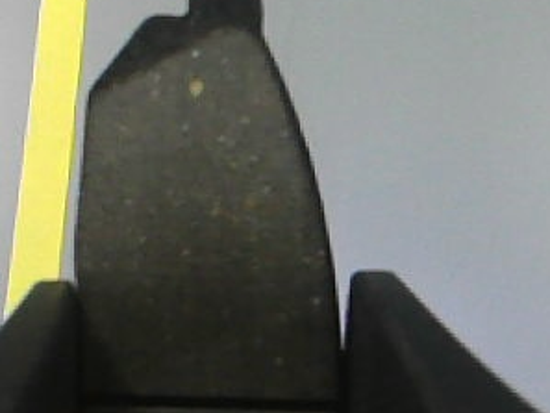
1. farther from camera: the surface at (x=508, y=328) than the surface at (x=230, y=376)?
yep
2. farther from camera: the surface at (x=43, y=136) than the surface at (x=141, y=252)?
yep
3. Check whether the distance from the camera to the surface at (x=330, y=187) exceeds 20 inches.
yep
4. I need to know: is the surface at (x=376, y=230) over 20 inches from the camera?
yep
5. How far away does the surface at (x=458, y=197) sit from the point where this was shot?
around 43.6 inches
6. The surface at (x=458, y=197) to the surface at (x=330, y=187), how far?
around 6.0 inches
